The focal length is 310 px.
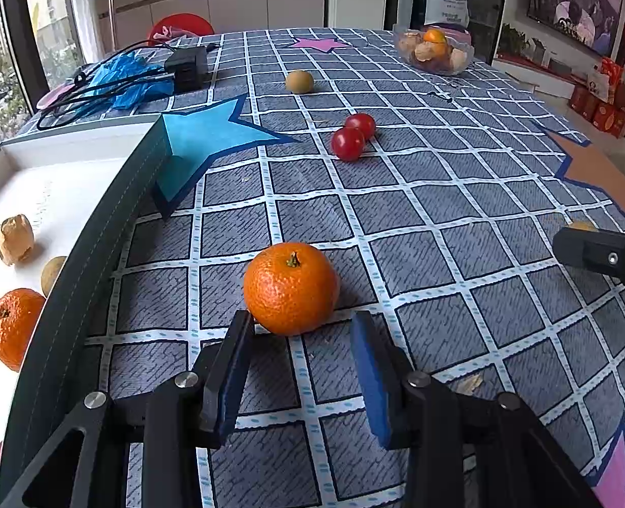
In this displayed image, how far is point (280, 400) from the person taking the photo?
4.24 inches

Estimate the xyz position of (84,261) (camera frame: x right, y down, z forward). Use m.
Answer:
(-0.104, 0.004, 0.116)

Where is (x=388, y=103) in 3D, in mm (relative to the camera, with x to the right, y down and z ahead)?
(74, -144, 272)

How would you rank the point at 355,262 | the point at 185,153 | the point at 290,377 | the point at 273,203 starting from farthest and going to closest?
the point at 185,153 > the point at 273,203 > the point at 355,262 > the point at 290,377

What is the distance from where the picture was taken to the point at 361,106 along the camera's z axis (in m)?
0.261

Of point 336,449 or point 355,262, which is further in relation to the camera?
point 355,262

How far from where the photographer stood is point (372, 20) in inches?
46.71

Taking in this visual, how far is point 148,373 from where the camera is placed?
0.110 metres

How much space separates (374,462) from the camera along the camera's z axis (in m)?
0.093

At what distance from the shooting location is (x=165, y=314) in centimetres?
12.8

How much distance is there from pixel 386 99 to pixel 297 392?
0.275 metres

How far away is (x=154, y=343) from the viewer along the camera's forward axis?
118mm

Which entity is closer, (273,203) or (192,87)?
(273,203)

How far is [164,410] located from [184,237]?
0.111m

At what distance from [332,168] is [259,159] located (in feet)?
0.159

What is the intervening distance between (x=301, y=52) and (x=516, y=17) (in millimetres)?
2613

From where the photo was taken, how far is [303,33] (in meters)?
0.474

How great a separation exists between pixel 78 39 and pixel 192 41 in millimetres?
1355

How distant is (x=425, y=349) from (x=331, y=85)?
0.277 meters

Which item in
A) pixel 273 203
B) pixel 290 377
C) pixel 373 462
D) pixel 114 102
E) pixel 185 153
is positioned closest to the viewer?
pixel 373 462

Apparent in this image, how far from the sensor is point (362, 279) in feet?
0.471

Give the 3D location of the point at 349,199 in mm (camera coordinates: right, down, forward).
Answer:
(21, -31, 178)

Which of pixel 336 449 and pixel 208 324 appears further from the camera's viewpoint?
pixel 208 324
